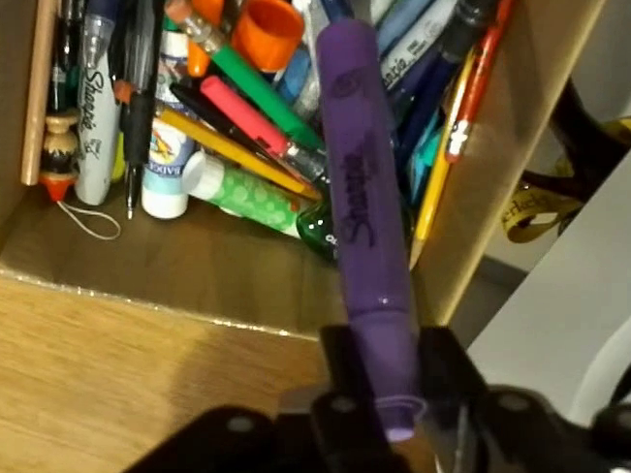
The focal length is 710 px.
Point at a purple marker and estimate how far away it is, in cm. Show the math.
Position in the image: (367, 173)
Opposite edges: (335, 234), (402, 226)
Size in pixels = √((402 - 335)² + (234 - 226)²) = 67 px
Physical size ≈ 1.6 cm
Distance = focal length × physical size / size in pixels = 710 × 1.6 / 67 = 17.0 cm
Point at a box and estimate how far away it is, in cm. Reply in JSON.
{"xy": [178, 270], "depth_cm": 33.0}
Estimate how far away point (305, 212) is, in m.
0.330
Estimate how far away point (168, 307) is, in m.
0.315
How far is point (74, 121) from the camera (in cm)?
30.5
